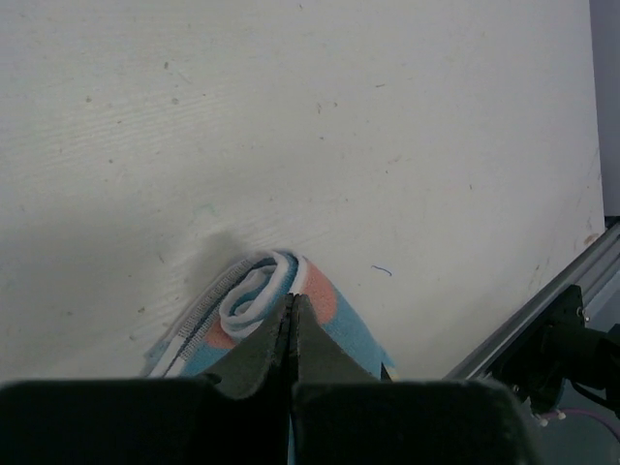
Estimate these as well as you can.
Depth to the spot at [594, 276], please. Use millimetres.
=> 542 millimetres or so.
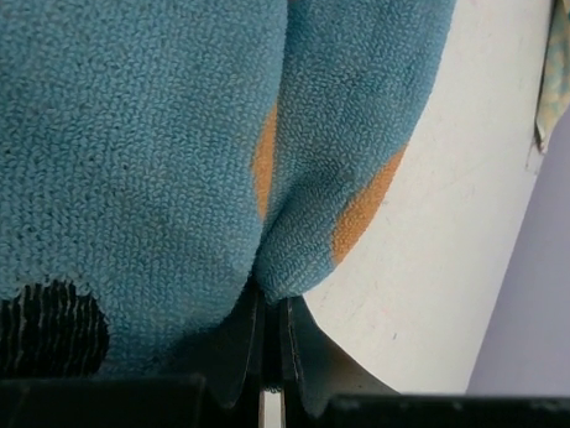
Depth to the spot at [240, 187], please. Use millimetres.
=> 120 millimetres or so.
